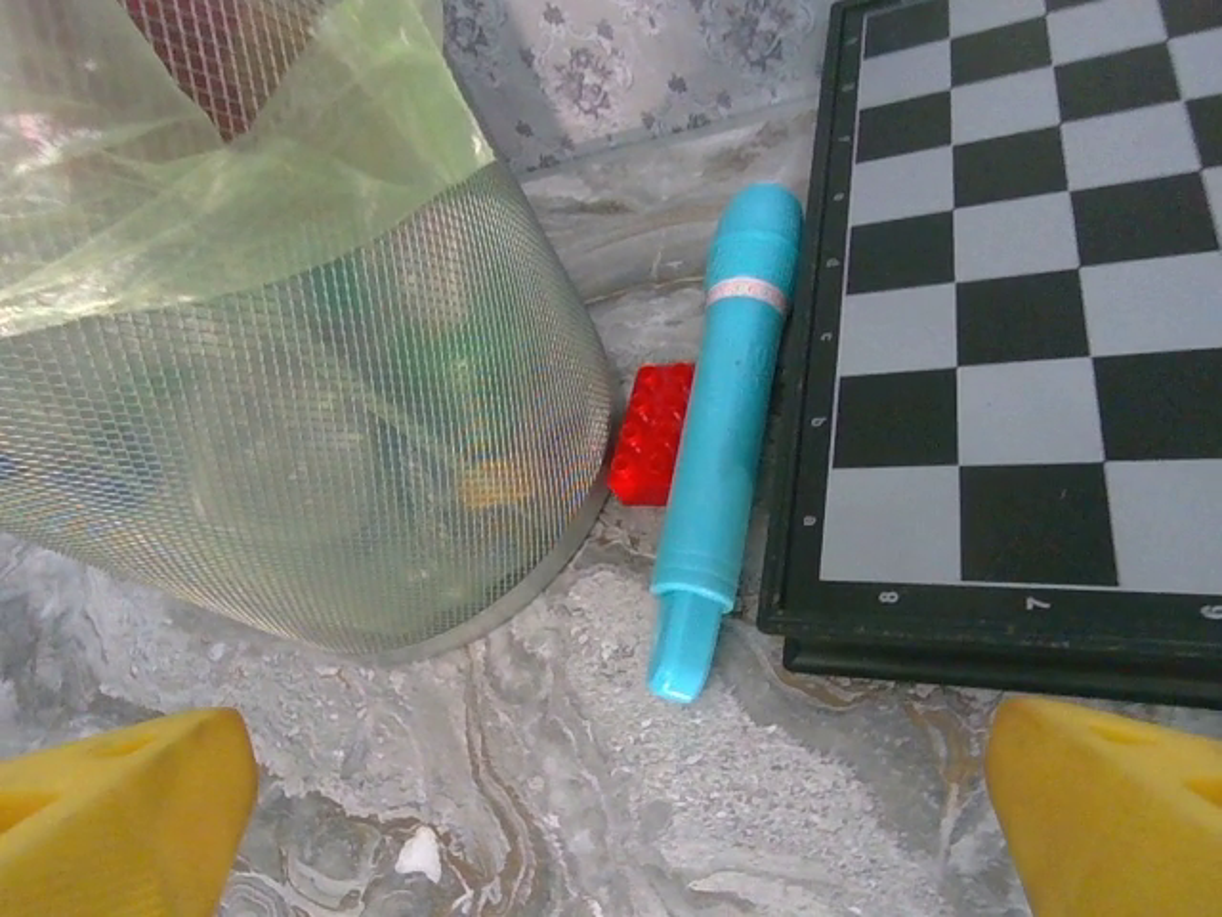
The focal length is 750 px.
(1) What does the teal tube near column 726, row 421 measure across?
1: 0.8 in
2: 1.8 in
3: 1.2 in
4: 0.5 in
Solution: 3: 1.2 in
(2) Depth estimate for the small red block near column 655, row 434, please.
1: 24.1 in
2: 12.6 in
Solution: 2: 12.6 in
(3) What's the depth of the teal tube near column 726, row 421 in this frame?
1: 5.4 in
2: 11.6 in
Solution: 2: 11.6 in
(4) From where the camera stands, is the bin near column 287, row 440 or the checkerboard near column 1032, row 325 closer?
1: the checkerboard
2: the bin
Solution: 2: the bin
